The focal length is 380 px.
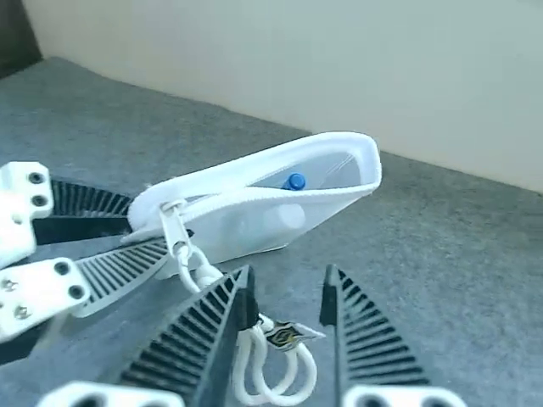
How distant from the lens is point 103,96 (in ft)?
1.94

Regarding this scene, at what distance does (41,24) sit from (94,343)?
1.999 ft

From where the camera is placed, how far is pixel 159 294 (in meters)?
0.33

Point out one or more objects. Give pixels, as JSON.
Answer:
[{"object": "white pull cord", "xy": [271, 365]}]

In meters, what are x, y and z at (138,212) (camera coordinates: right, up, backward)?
(-0.075, -0.004, -0.200)

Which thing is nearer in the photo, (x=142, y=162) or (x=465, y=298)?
(x=465, y=298)

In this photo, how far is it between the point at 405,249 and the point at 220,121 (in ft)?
1.05

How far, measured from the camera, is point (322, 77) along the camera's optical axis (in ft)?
1.69

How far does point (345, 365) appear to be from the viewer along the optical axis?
85mm

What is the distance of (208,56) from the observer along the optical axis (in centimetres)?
56.4

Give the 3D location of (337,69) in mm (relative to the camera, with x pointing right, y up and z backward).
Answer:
(72, 175, -500)

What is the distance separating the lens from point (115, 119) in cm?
54.0

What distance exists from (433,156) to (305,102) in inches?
7.57

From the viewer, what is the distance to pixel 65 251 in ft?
1.18

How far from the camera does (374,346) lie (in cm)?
9.1

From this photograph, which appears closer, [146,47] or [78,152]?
[78,152]

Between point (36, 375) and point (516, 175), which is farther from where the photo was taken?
point (516, 175)

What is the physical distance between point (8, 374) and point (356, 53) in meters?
0.47
